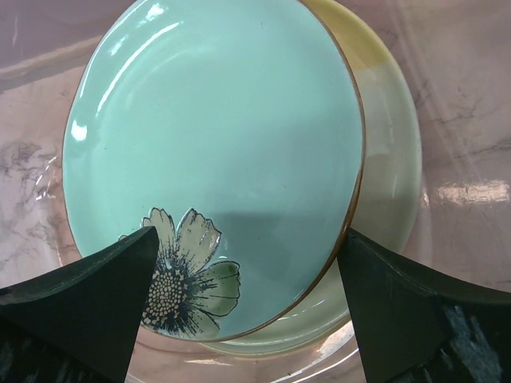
How far does the camera sit from the mint-green plate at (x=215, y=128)?
a) 17.2 cm
b) 11.8 cm
=> a
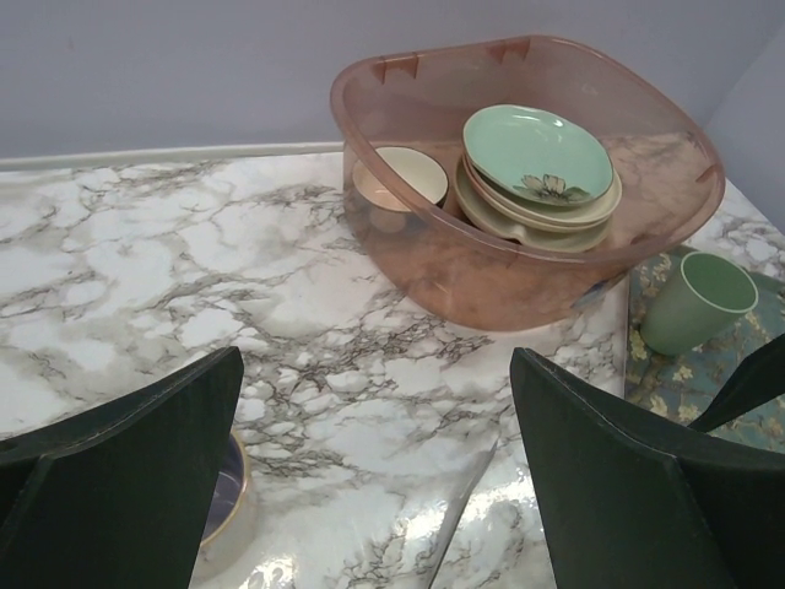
How far does the camera sit from the plastic bin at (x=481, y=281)?
a) 43.3 cm
b) 25.9 cm
=> a
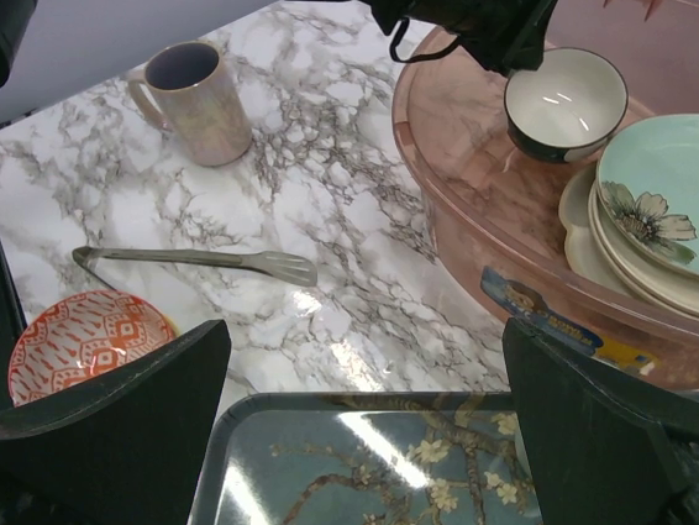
How far does the camera sit from the mint-green plate at (x=686, y=180)?
a) 25.1 cm
b) 8.1 cm
c) 14.3 cm
d) 44.2 cm
=> d
